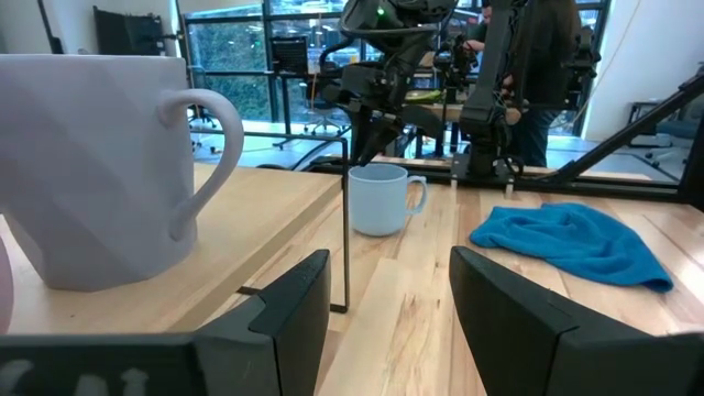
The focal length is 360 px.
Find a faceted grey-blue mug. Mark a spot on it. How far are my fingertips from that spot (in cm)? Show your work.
Where the fingertips would meet: pixel (388, 264), depth ≈ 11.0 cm
Faceted grey-blue mug: pixel (105, 165), depth ≈ 14.1 cm
Ahead = object depth - fingertip depth = 14.1 - 11.0 = 3.1 cm
Right of the fingertips ≈ -11.0 cm
Down from the fingertips ≈ -3.4 cm
Total distance = √(ahead² + right² + down²) = √(3.1² + (-11.0)² + (-3.4)²) = 11.9 cm
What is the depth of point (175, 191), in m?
0.17
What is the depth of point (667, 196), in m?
0.65
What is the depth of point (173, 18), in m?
4.00
